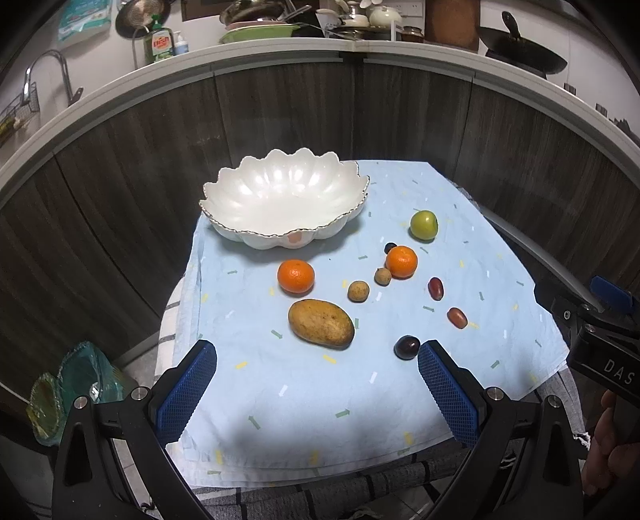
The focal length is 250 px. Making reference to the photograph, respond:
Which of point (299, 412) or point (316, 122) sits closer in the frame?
point (299, 412)

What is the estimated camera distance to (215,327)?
28.3 centimetres

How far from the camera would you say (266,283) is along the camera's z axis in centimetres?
32.9

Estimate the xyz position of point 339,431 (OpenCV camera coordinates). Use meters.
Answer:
(0.022, 0.155, 0.202)

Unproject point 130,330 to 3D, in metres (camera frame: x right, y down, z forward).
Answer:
(-0.599, 0.188, 0.609)

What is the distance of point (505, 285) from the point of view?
0.990ft

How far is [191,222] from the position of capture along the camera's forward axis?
1.919 ft

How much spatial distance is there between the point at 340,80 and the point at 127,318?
0.973 metres

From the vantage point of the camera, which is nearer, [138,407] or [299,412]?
[138,407]

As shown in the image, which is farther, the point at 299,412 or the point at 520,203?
the point at 520,203

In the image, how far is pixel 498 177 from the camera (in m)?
0.444

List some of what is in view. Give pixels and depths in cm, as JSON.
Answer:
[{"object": "blue cloth", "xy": [304, 384], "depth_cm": 23.7}, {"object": "scalloped white bowl", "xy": [256, 208], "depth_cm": 43.8}]

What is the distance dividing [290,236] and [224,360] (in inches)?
6.68

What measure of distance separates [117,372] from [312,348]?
709mm

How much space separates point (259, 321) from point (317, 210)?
0.754 feet

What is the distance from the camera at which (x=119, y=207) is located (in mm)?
419

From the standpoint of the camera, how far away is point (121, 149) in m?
0.348

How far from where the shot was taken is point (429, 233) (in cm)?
35.5
